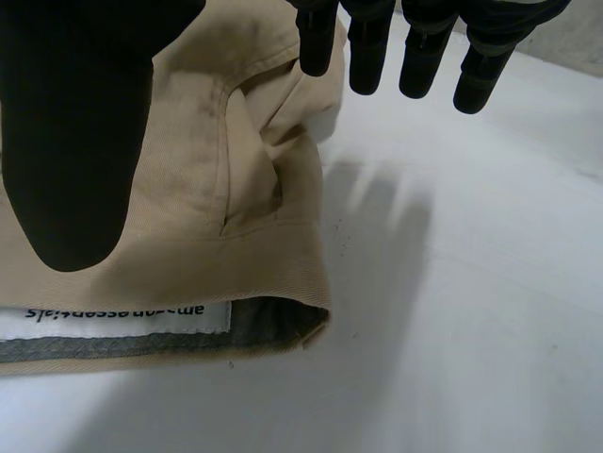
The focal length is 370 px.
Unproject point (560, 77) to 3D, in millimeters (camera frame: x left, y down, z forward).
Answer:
(-365, -203, 512)

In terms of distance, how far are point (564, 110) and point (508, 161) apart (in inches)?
7.44

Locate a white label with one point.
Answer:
(113, 316)

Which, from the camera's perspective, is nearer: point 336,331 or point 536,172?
point 336,331

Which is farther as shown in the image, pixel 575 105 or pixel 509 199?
pixel 575 105

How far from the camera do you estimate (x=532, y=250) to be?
21.2 cm

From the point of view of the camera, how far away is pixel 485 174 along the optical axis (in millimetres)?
259

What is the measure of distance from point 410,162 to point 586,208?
128 mm

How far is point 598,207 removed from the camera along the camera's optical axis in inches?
10.14

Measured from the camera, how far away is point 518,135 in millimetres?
317

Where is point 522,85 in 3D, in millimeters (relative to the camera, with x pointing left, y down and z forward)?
(-266, -163, 436)

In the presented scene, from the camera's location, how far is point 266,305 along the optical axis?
0.151m

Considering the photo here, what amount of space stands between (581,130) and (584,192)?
131mm

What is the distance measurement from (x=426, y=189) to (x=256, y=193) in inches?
4.40

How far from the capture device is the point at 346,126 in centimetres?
26.4

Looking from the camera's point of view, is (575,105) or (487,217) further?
(575,105)

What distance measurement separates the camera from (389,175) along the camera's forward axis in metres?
0.234

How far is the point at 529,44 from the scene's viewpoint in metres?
0.577
